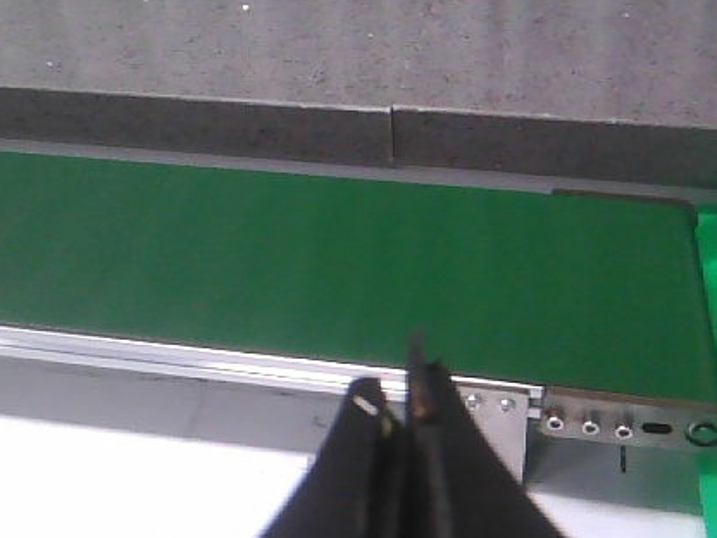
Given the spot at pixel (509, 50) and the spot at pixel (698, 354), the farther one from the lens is the spot at pixel (509, 50).
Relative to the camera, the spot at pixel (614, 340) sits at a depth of 39 cm.
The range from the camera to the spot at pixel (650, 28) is 60 cm.
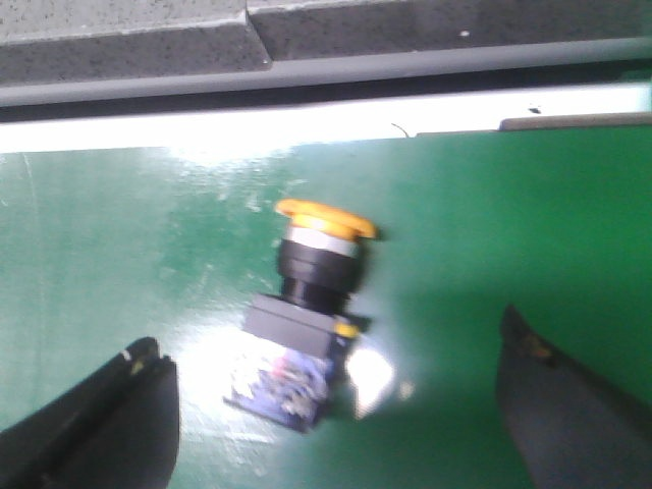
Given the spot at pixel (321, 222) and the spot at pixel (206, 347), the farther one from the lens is the spot at pixel (206, 347).
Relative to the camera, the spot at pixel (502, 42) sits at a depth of 23 cm.
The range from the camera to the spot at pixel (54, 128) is 29 cm.
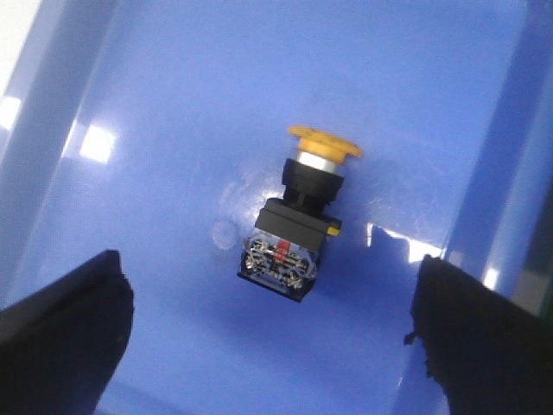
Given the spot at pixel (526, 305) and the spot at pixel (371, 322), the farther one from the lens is the spot at pixel (371, 322).
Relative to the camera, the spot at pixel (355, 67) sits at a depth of 23 cm.
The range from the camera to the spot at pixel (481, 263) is 18 cm.
